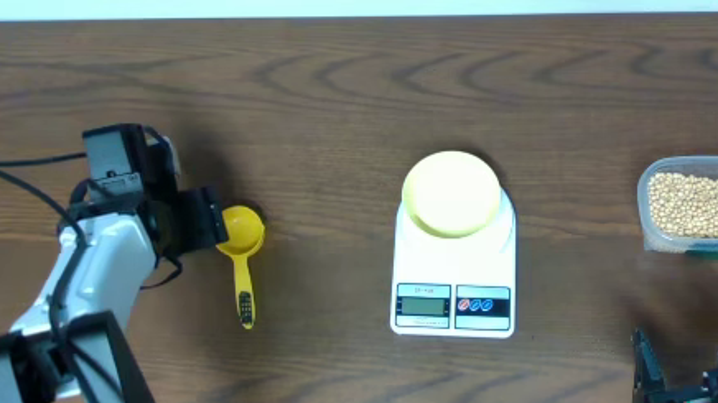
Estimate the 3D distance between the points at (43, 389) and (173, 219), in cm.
31.1
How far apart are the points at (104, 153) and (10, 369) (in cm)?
30.2
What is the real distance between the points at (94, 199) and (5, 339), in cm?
26.2
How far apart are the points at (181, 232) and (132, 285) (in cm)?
21.1
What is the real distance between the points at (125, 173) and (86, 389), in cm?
30.3
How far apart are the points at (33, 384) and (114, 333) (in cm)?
7.6
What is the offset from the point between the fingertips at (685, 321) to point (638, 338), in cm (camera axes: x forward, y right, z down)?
-0.5, -4.9, 1.6
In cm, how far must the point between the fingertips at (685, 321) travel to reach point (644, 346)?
5.8
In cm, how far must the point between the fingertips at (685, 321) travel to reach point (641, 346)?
5.9
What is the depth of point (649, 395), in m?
0.69
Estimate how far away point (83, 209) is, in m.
0.67
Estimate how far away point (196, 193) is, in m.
0.83
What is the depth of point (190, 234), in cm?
84.0
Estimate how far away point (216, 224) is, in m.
0.86
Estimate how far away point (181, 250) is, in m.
0.84
